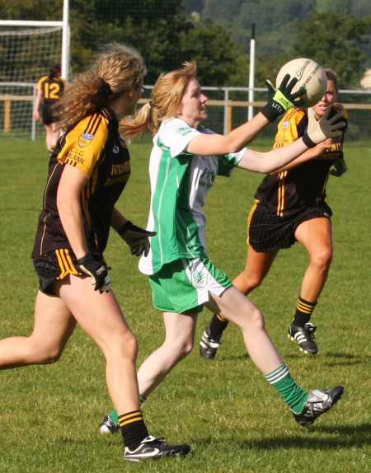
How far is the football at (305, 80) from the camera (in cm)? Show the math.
Endpoints: (282, 66), (321, 99)
Physical size ≈ 25.7 cm
Size in pixels = sqrt((321 - 282)^2 + (99 - 66)^2) = 51 px
Focal length ≈ 1850 px
Depth = focal length * physical size / size in pixels = 1850 * 25.7 / 51 = 932.3 cm
